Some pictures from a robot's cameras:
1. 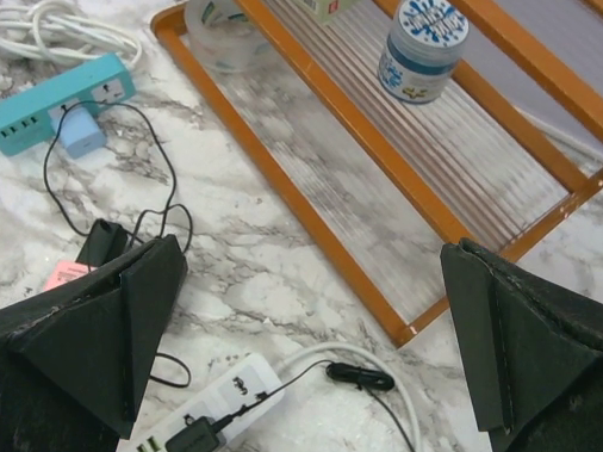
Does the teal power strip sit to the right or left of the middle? left
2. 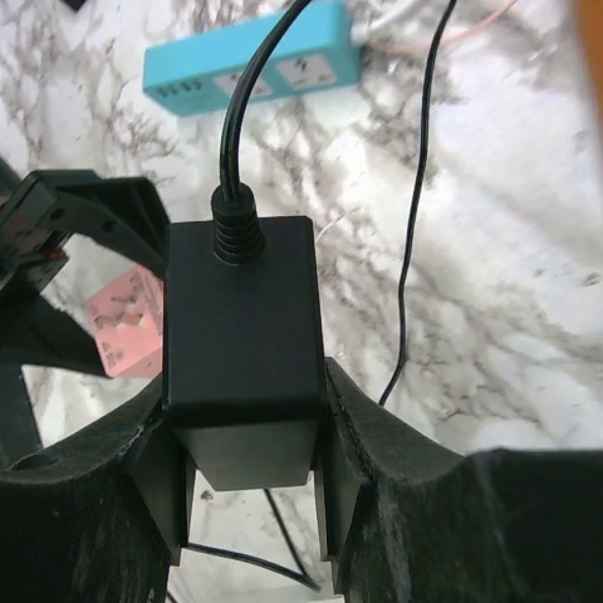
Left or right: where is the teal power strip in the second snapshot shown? left
